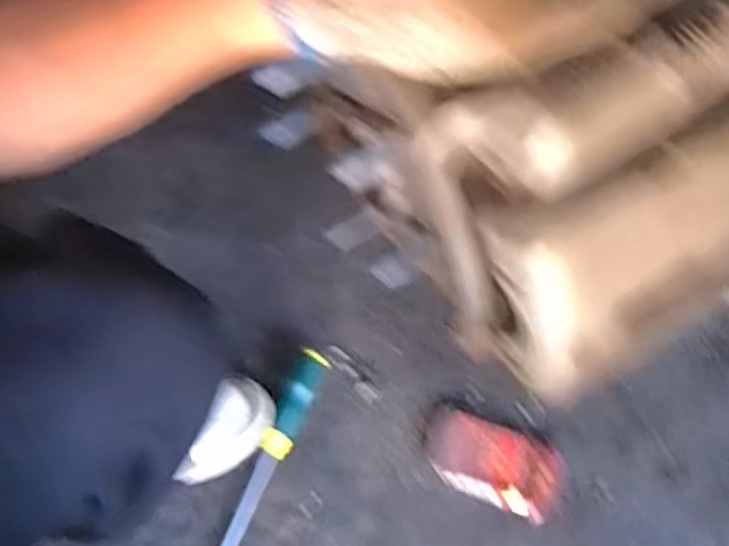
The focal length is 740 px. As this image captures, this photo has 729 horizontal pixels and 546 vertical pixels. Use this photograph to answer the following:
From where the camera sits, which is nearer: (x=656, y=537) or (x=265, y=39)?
(x=265, y=39)

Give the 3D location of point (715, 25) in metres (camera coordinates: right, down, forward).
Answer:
(0.129, -0.091, 0.269)

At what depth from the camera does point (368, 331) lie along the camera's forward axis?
78.6 cm

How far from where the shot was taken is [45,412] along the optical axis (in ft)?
1.032

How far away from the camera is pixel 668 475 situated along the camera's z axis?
71.4cm

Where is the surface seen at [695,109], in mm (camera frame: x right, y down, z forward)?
(126, -62, 277)

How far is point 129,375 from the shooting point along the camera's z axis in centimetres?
31.8

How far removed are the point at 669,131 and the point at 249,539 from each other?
57.4 centimetres

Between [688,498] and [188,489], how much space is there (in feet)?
1.611

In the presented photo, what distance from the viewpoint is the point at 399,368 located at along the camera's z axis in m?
0.766

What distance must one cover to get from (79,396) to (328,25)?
0.183m

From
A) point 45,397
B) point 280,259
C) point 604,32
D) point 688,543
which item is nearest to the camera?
point 604,32

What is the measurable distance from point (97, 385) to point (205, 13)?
15.7 centimetres

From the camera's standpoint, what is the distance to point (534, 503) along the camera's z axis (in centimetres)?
70.4

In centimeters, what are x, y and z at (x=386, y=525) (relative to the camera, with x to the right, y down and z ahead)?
(2.2, 24.4, 70.3)

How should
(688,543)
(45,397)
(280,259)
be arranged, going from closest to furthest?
(45,397), (688,543), (280,259)

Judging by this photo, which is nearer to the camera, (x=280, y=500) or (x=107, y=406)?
(x=107, y=406)

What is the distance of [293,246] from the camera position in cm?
82.7

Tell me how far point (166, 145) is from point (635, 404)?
0.609 meters

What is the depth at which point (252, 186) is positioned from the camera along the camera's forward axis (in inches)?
33.58

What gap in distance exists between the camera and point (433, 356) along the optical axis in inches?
30.10

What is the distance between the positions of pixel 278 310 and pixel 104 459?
460 millimetres

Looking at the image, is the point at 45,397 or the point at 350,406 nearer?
the point at 45,397
